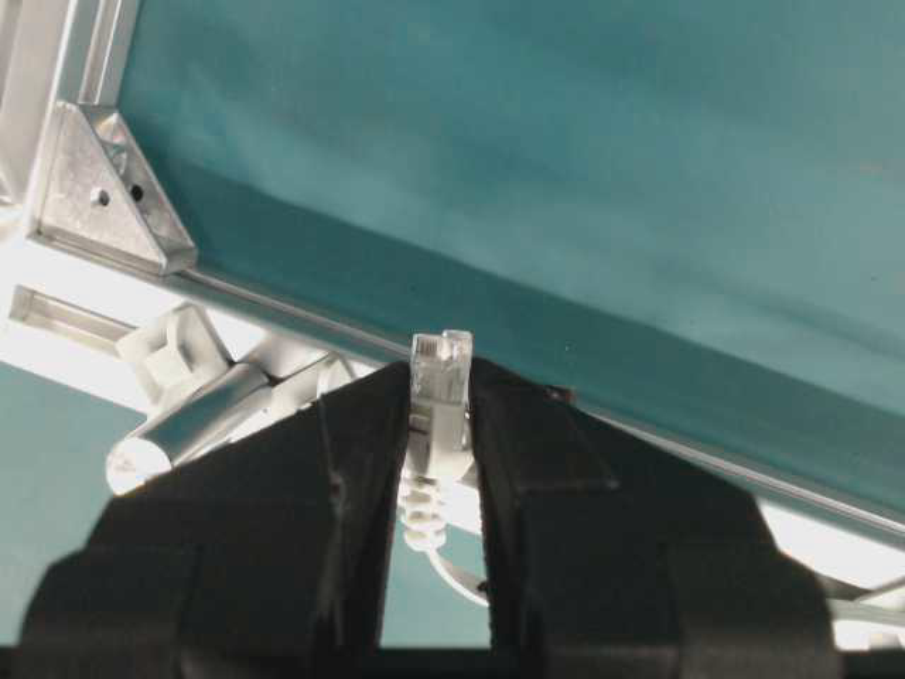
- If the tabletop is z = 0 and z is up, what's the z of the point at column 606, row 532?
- about 149 millimetres
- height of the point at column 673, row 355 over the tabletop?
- about 0 millimetres
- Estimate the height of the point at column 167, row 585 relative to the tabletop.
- about 162 millimetres
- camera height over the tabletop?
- about 216 millimetres
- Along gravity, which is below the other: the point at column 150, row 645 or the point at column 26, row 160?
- the point at column 26, row 160
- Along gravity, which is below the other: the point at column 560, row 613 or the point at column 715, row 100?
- the point at column 715, row 100
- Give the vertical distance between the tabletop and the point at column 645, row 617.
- about 159 millimetres
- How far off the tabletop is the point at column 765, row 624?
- about 158 millimetres
